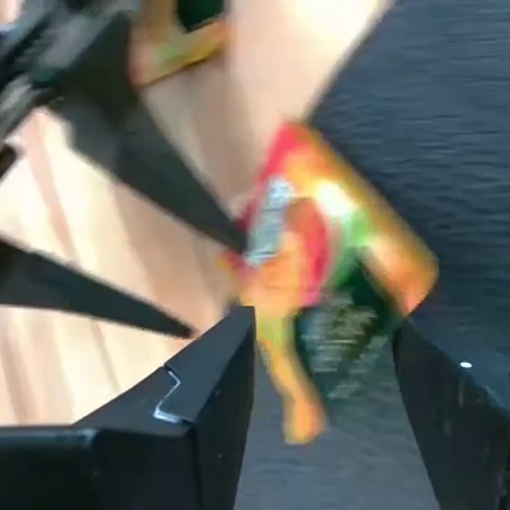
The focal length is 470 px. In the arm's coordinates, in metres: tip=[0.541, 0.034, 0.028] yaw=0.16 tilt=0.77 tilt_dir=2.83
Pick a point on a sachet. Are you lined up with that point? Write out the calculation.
Sachet: at (326, 284)
Going straight down, the gripper lands at: (359, 325)
Offset right in the picture ≈ -0.011 m
Offset up in the picture ≈ 0.010 m
Picture right, in the arm's axes = (cos(yaw), sin(yaw)) = (cos(0.16), sin(0.16)) = (0.987, 0.159)
Picture up, in the arm's axes = (-sin(yaw), cos(yaw)) = (-0.159, 0.987)
Move = offset right · picture right + offset up · picture up = -0.011 · (0.987, 0.159) + 0.010 · (-0.159, 0.987) = (-0.012, 0.008) m
Target = tip + move = (0.541, 0.034) + (-0.012, 0.008) = (0.529, 0.042) m
Distance to move = √((-0.012)² + 0.008²) = 0.014 m
Lined up (within 0.02 m)? 0.014 < 0.02, so yes
